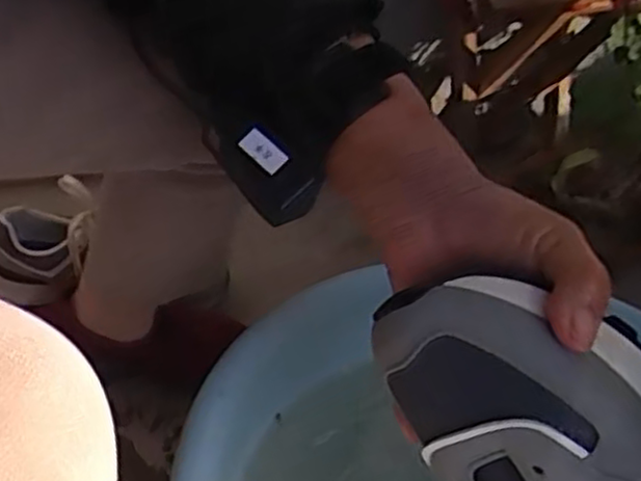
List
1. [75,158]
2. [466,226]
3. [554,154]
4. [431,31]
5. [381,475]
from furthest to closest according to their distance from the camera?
[554,154] > [431,31] > [381,475] > [75,158] > [466,226]

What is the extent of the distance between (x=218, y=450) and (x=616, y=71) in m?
0.62

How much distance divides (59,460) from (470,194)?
0.22 m

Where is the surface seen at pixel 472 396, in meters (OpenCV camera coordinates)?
(0.061, 0.064, 0.320)

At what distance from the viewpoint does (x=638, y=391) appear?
33.3cm

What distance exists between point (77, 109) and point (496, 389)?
289mm

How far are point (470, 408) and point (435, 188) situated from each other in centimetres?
10.3

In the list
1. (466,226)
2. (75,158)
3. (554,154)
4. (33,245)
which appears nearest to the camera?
(466,226)

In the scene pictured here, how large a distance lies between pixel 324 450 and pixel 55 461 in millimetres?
361

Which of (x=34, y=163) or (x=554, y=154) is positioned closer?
(x=34, y=163)

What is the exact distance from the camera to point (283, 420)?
0.57 m

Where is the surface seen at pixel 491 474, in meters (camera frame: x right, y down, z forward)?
(0.069, 0.097, 0.324)

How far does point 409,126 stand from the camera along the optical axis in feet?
1.24

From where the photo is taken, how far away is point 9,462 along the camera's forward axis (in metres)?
0.21

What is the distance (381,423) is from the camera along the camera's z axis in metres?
0.58

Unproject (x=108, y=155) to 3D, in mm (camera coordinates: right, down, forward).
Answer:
(-130, -52, 449)

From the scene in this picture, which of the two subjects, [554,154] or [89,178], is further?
[554,154]

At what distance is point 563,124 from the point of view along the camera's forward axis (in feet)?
3.18

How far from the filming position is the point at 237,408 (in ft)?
1.67

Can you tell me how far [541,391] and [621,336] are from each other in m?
0.05

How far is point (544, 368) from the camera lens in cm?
31.4

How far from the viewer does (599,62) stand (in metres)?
0.91

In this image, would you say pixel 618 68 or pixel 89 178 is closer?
pixel 89 178
